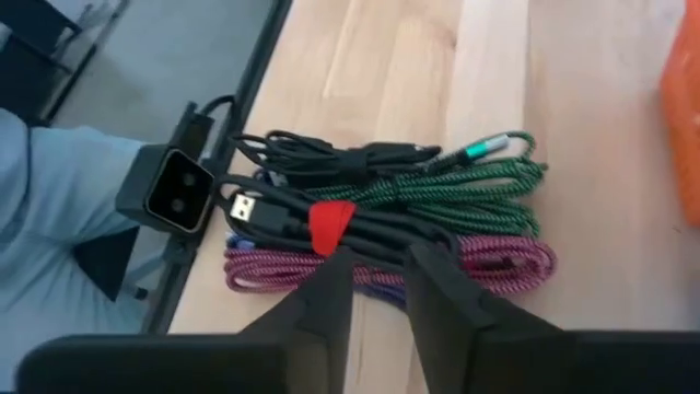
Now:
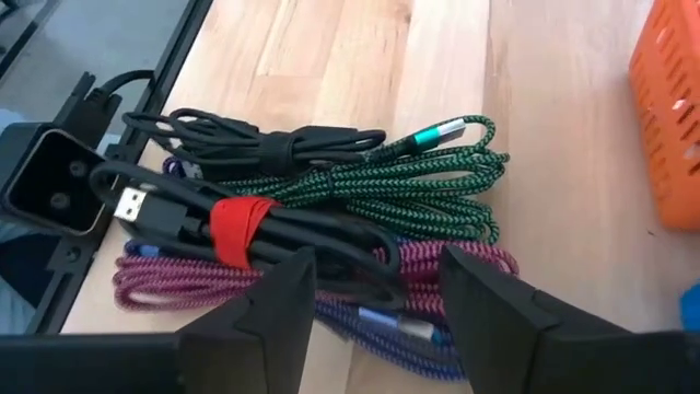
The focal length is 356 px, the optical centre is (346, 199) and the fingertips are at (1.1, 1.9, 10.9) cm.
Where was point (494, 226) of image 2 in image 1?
[535, 224]
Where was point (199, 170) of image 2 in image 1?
[285, 179]
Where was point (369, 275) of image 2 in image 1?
[436, 262]
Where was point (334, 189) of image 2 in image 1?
[399, 195]
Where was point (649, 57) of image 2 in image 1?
[674, 78]
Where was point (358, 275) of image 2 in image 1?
[429, 262]
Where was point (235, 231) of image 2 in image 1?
[330, 228]
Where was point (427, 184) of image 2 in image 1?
[477, 190]
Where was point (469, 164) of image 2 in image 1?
[513, 172]
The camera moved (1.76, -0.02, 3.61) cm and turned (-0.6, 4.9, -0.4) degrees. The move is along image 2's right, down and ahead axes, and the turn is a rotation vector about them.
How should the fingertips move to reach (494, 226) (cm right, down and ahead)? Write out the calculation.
In image 1: (535, 224)
Lens distortion: small
Without the rotation = (535, 224) rotated by (0.6, -4.9, 0.4) degrees = (497, 220)
Shift in y = 220 − 226 = -6 px, too small to triangulate
Estimated depth ≈ 14.9 cm
Right of the camera = (x − centre x) × depth / focal length = (494 − 346) × 14.9 / 356 = 6.2 cm
Down from the camera = (y − centre y) × depth / focal length = (226 − 199) × 14.9 / 356 = 1.1 cm
Offset = (right, down, depth) − fingertips = (6.2, 1.1, 14.9) − (1.1, 1.9, 10.9) = (5.1, -0.8, 4.0) cm
Between the fingers? no
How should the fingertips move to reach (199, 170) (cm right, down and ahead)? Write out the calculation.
In image 1: (285, 179)
Lens distortion: small
Without the rotation = (285, 179) rotated by (0.6, -4.9, 0.4) degrees = (253, 174)
Shift in x = 253 − 199 = 54 px
Pixels from centre = 253 − 346 = -93 px
Depth = (focal length × move right − pixels from centre × move ahead) / shift = (356 × 1.76 − (-93) × 3.61) / 54 = (626.56 − (-335.73)) / 54 = 962.29 / 54 = 17.8 cm
Right of the camera = (x − centre x) × depth / focal length = (199 − 346) × 17.8 / 356 = -7.3 cm
Down from the camera = (y − centre y) × depth / focal length = (170 − 199) × 17.8 / 356 = -1.5 cm
Offset = (right, down, depth) − fingertips = (-7.3, -1.5, 17.8) − (1.1, 1.9, 10.9) = (-8.4, -3.4, 6.9) cm
Between the fingers? no
